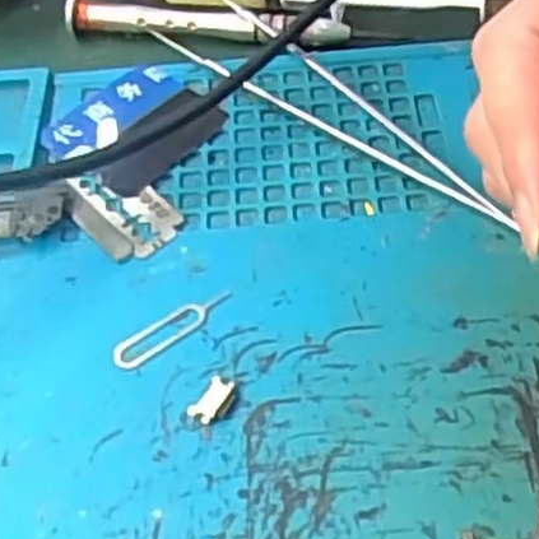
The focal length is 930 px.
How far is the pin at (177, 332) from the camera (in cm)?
23.3
